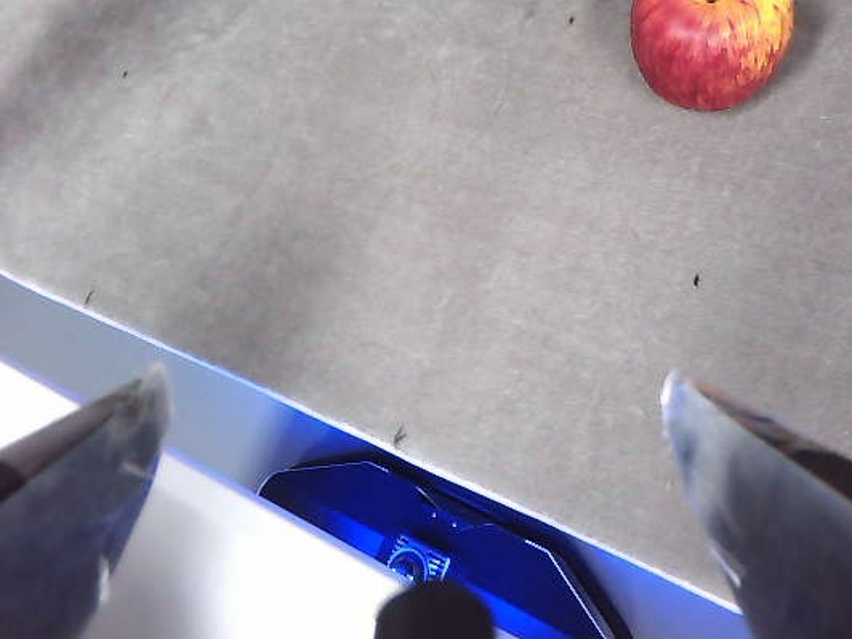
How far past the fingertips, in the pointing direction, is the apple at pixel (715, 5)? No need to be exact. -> 21 centimetres.
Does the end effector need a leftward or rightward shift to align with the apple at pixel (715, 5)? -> Right.
